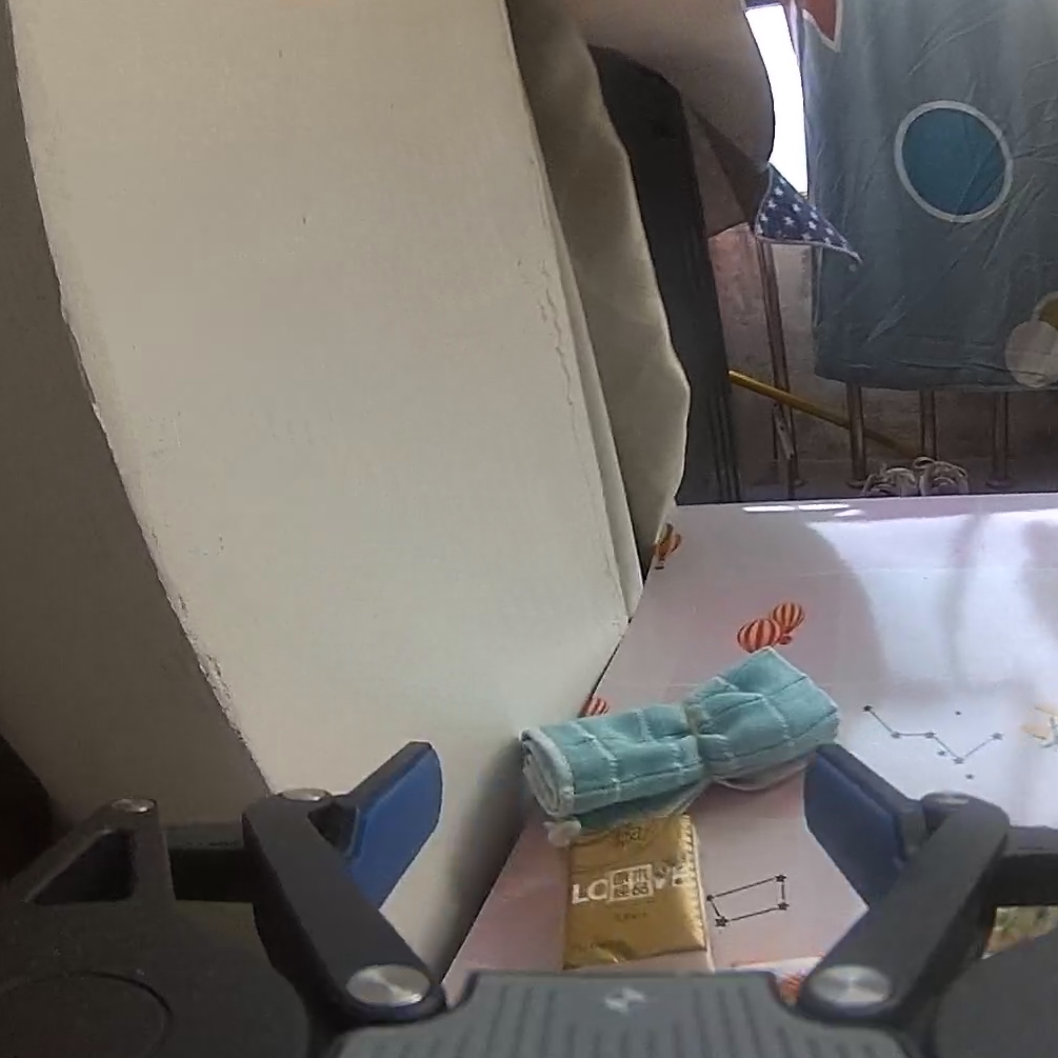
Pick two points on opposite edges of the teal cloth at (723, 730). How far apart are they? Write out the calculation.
Physical size ≈ 14.7 cm
Edges: (535, 794), (828, 695)
Size in pixels = sqrt((828 - 535)^2 + (794 - 695)^2) = 309 px
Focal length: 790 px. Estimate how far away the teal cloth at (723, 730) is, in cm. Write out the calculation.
Distance from the camera = focal length * physical size / size in pixels = 790 * 14.7 / 309 = 37.6 cm
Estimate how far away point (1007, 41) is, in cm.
100.4
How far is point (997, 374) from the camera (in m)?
1.306
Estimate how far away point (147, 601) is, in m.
0.200
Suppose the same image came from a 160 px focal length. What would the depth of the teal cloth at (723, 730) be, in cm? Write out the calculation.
Distance from the camera = focal length * physical size / size in pixels = 160 * 14.7 / 309 = 7.6 cm
